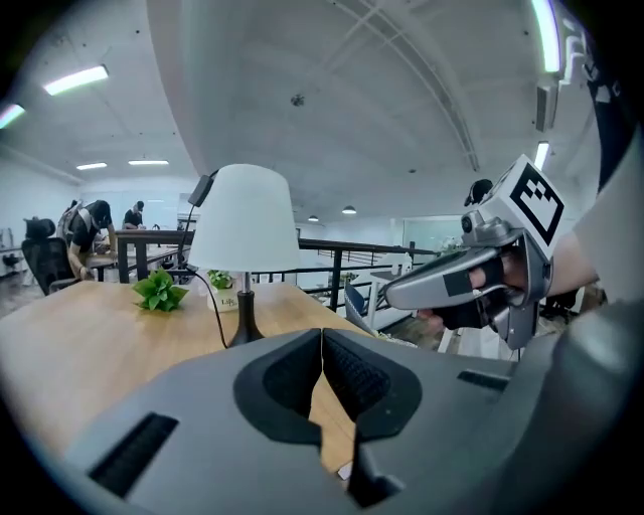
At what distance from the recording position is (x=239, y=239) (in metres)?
0.203

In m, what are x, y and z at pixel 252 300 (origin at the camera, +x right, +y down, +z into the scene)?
(-0.146, 0.091, 0.296)

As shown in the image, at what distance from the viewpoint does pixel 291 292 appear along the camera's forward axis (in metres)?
0.730

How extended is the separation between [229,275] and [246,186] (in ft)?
1.025

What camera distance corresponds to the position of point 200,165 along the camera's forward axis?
6.549 feet

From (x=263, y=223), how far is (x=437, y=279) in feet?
0.762

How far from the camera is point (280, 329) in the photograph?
40.2 centimetres

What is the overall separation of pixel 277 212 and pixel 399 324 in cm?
231.5

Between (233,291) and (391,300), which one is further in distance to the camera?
(233,291)

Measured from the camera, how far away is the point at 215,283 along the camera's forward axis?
0.421 meters

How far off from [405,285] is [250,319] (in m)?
0.304

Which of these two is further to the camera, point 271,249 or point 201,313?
point 201,313

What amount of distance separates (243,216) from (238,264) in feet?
0.234

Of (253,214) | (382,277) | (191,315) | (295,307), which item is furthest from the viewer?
(382,277)

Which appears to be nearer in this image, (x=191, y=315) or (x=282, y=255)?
(x=282, y=255)

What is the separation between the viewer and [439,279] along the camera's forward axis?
0.352ft

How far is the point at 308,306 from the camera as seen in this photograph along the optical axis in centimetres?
58.7

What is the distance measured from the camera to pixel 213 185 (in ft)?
0.699

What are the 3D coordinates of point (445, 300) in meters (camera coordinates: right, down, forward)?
(0.105, 0.037, 0.106)

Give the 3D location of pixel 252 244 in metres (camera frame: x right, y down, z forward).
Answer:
(-0.102, -0.018, 0.210)

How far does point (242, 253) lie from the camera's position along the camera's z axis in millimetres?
201

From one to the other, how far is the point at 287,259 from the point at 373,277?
4.292 ft

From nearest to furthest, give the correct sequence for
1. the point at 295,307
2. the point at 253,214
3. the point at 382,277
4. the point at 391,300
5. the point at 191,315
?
the point at 391,300 → the point at 253,214 → the point at 191,315 → the point at 295,307 → the point at 382,277
